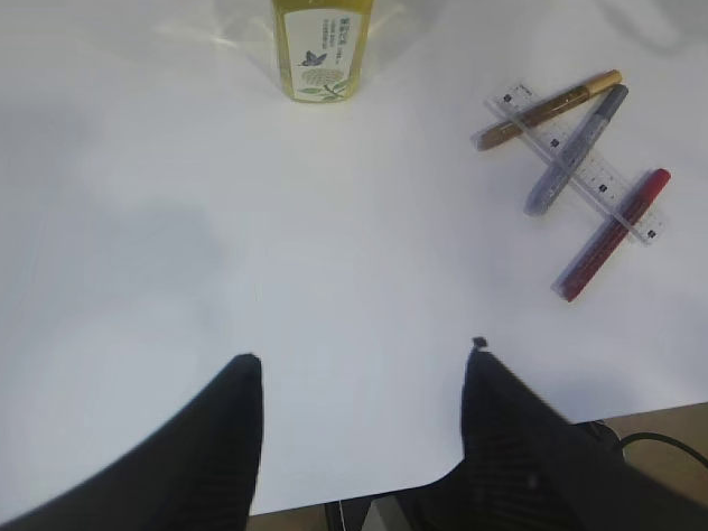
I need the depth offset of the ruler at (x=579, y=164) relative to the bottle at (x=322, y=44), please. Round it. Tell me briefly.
Looks like 10cm.
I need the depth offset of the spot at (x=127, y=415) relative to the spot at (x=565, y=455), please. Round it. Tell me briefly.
Looks like 31cm.
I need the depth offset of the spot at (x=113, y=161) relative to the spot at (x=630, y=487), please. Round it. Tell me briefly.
Looks like 34cm.
